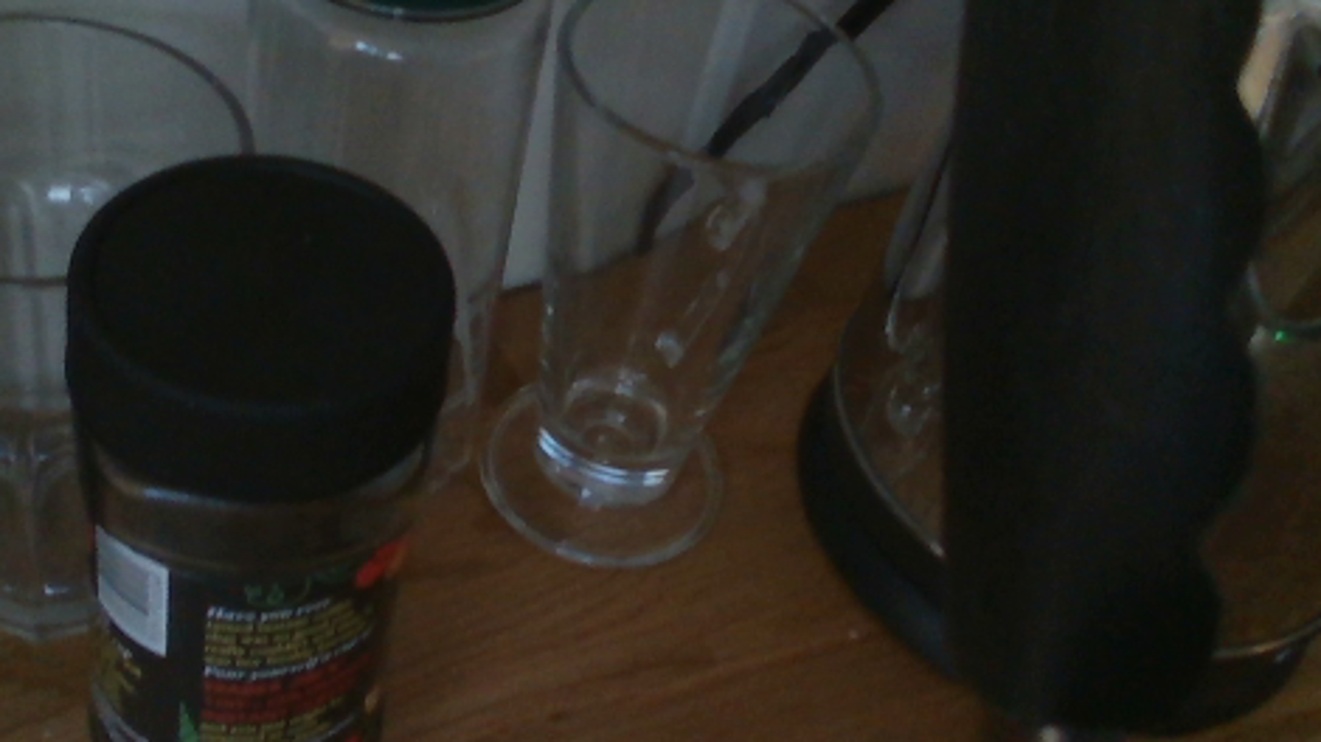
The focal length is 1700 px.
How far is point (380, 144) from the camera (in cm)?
36.3
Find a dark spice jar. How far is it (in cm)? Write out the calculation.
Pixel: (257, 302)
Edge pixels: (91, 507), (408, 507)
Span in the image = 408 - 91 = 317 px
True span ≈ 5.5 cm
Depth = focal length · true span / span in the image = 1700 · 5.5 / 317 = 29.5 cm
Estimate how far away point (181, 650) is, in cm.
32.1
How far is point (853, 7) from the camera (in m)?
0.504
